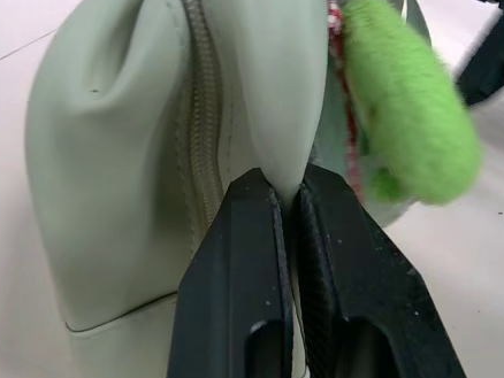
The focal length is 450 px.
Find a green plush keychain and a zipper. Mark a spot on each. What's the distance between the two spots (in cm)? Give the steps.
Green plush keychain: at (420, 130), depth ≈ 9.2 cm
Zipper: at (200, 115), depth ≈ 10.1 cm
Offset across the image ≈ 4.6 cm
Depth offset = 10.1 - 9.2 = 0.9 cm
Straight-line distance = √(offset across the image² + depth offset²) = √(4.6² + 0.9²) = 4.7 cm
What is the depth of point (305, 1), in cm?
8.7
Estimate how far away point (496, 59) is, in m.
0.114
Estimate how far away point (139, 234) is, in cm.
10.6
